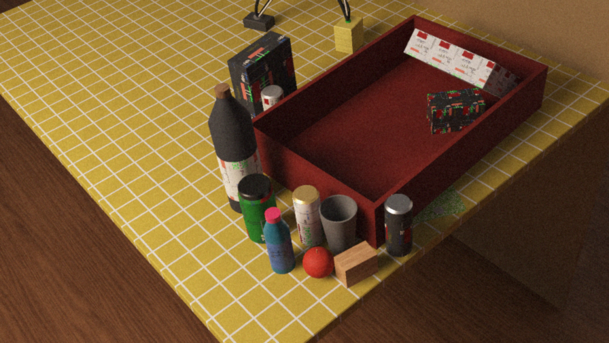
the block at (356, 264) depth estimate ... 1.21 m
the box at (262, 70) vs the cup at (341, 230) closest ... the cup
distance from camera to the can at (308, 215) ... 1.26 m
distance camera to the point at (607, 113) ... 1.65 m
